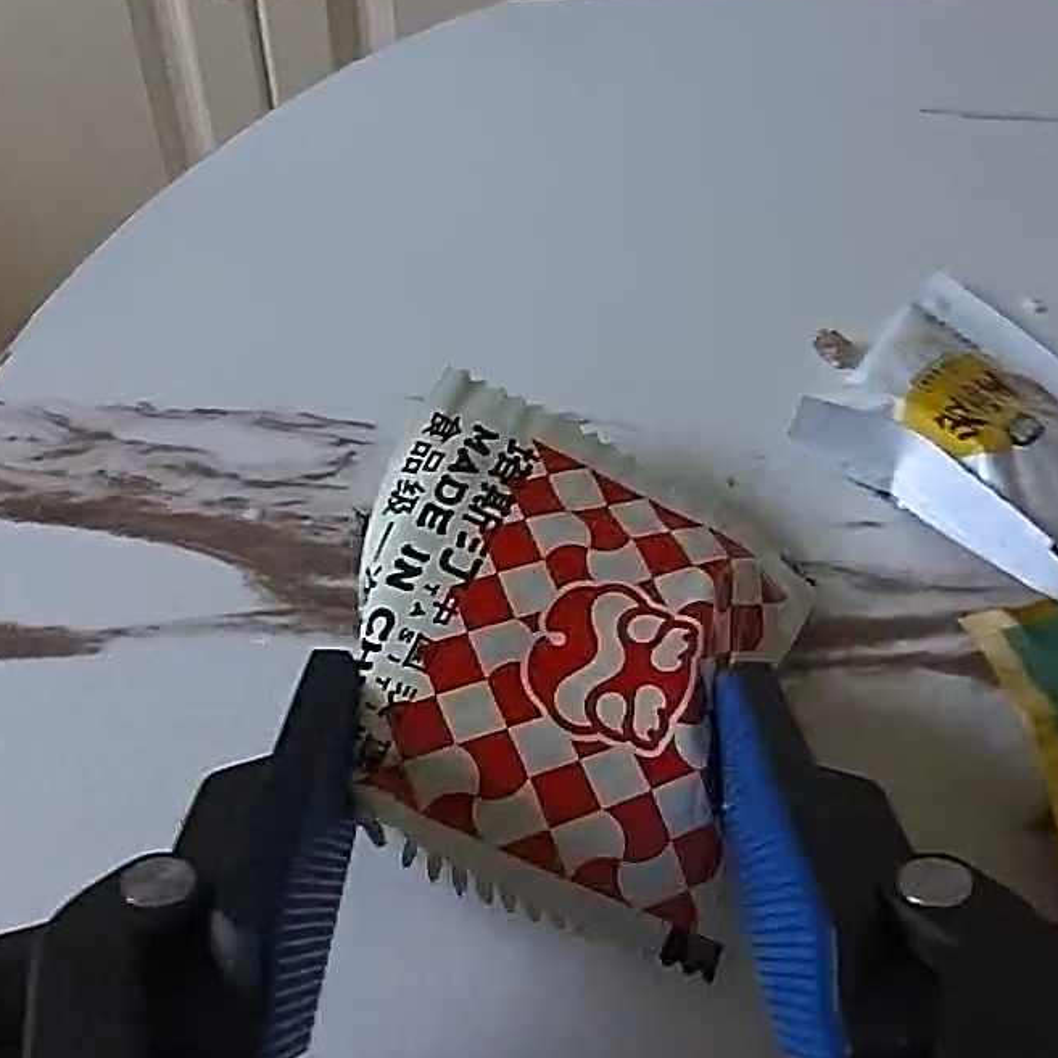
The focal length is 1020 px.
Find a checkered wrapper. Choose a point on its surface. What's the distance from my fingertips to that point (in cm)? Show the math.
Where the fingertips would meet: at (537, 711), depth ≈ 13.1 cm
Checkered wrapper: at (554, 615), depth ≈ 11.8 cm
Ahead = object depth - fingertip depth = 11.8 - 13.1 = -1.3 cm
Right of the fingertips ≈ 0.2 cm
Down from the fingertips ≈ -1.5 cm
Total distance = √(ahead² + right² + down²) = √((-1.3)² + 0.2² + (-1.5)²) = 2.0 cm
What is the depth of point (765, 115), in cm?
22.3
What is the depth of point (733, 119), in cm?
22.0
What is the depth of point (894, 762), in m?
0.12
